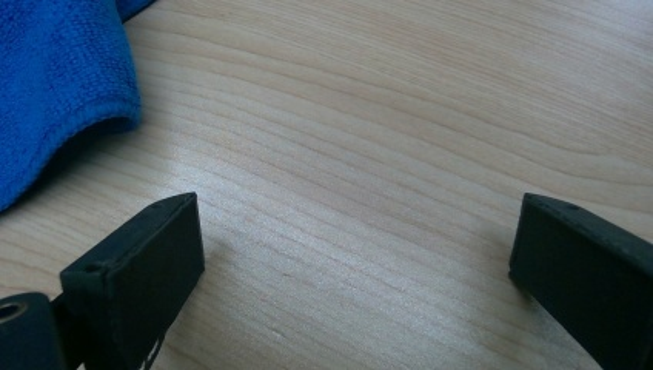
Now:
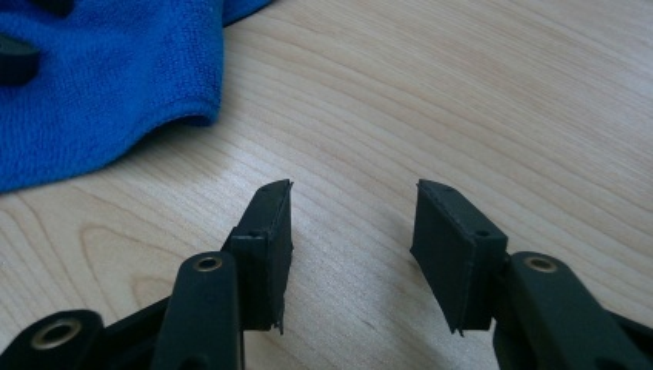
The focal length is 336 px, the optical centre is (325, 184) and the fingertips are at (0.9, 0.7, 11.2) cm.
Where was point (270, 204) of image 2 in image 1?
[146, 225]
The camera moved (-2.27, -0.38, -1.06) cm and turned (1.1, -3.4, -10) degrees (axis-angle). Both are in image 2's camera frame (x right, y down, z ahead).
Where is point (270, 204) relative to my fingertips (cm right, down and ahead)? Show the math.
Same point in image 1: (146, 225)
Lens distortion: small
With the camera's turn undone = (146, 225) rotated by (-1.1, 3.4, 10) degrees = (166, 201)
Disparity in x = 166 - 270 = -104 px
Pixels from centre = 166 - 325 = -159 px
Depth = (focal length * move right - pixels from centre * move ahead) / disparity = (336 * (-2.27) - (-159) * (-1.06)) / (-104) = (-762.72 - 168.54) / (-104) = -931.26 / (-104) = 9.0 cm
Right of the camera = (x - centre x) * depth / focal length = (270 - 325) * 9.0 / 336 = -1.5 cm
Down from the camera = (y - centre y) * depth / focal length = (204 - 184) * 9.0 / 336 = 0.5 cm
Offset = (right, down, depth) - fingertips = (-1.5, 0.5, 9.0) - (0.9, 0.7, 11.2) = (-2.4, -0.2, -2.2) cm
If I closed now, would that point be between the fingertips? maybe
